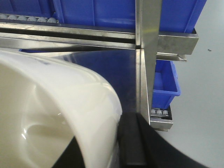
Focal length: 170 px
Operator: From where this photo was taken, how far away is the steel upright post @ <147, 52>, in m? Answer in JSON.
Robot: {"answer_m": 0.52}
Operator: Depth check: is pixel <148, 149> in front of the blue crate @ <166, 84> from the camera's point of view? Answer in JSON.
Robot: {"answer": true}
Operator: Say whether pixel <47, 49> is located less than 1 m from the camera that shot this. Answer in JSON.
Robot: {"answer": true}
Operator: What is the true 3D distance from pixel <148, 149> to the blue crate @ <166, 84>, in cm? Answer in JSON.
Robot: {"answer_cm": 106}
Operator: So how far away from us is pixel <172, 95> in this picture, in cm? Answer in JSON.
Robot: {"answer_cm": 92}
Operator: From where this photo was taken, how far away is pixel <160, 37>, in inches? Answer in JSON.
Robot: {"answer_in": 21}
